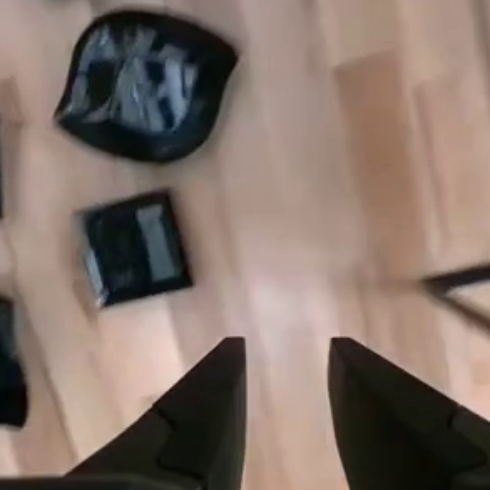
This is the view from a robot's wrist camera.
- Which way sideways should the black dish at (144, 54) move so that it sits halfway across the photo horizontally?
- right
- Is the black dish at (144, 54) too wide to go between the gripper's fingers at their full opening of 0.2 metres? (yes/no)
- no
